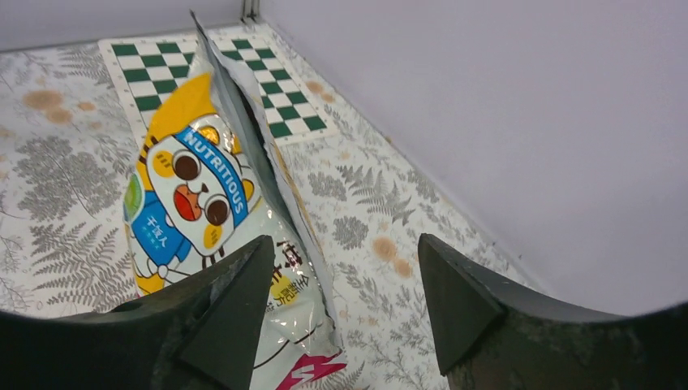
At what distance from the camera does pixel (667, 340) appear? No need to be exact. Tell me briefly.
Roughly 0.04 m from the viewpoint.
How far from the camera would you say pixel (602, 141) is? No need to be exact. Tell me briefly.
Roughly 0.46 m from the viewpoint.
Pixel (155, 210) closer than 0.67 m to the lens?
yes
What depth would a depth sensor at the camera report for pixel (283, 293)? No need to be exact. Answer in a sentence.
That's 0.24 m.
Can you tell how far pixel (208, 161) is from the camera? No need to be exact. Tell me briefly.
About 0.29 m from the camera.
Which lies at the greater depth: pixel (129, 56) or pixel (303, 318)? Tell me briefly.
Pixel (129, 56), I'd say.
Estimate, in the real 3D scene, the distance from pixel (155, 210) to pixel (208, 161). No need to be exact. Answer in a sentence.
I'd say 0.07 m.
